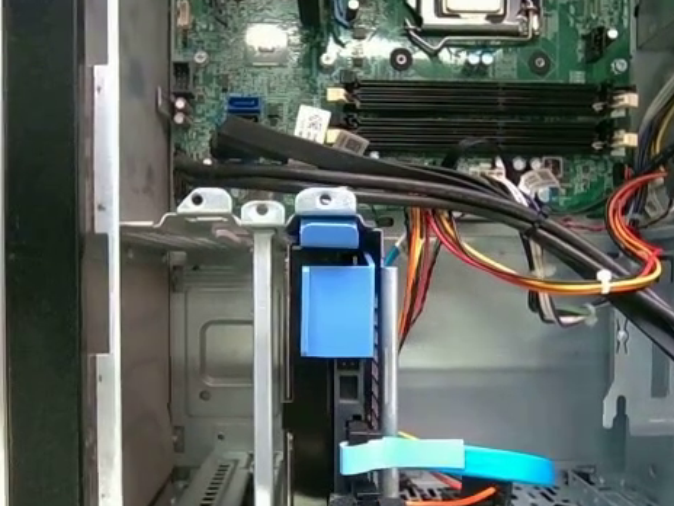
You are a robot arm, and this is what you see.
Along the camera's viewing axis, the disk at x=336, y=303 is 6 in out.
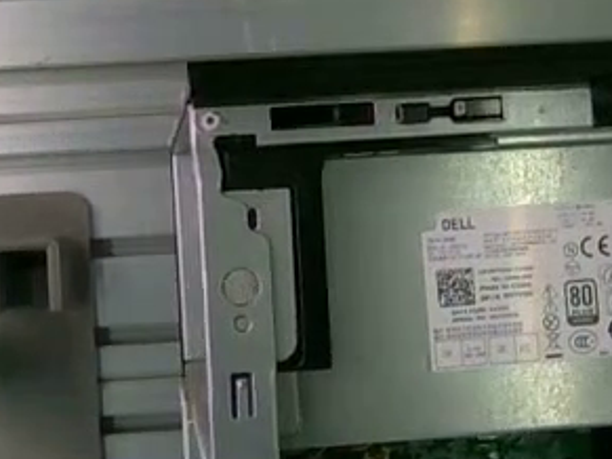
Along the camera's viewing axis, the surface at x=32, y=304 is 14 in out.
